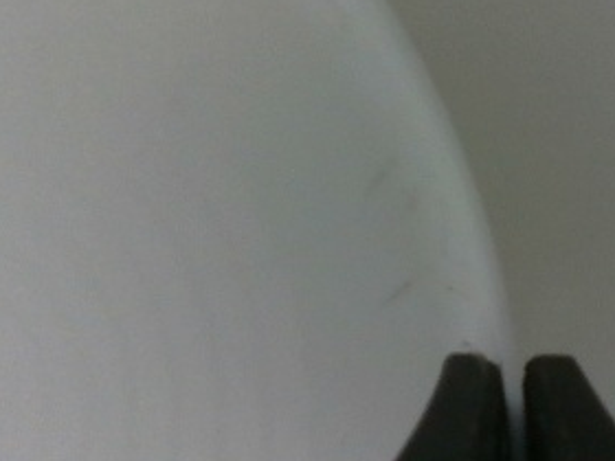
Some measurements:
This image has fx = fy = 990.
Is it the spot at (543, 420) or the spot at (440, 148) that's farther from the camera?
The spot at (440, 148).
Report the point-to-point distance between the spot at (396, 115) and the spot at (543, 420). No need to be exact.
Roughly 2 in.
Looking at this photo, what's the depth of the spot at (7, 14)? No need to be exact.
Roughly 6 in.
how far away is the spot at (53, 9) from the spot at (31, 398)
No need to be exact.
Roughly 2 in.
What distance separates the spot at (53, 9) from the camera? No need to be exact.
Roughly 6 in.
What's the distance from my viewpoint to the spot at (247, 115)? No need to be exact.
Roughly 6 in.
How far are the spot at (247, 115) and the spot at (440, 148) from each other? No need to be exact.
Roughly 1 in.
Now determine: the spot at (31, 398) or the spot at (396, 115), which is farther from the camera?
The spot at (31, 398).
